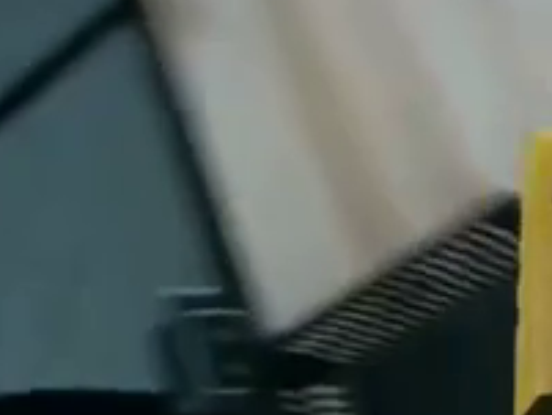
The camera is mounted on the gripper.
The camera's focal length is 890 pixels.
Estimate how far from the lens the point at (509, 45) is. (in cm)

40.5 cm

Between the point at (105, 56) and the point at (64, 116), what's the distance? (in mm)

145 mm

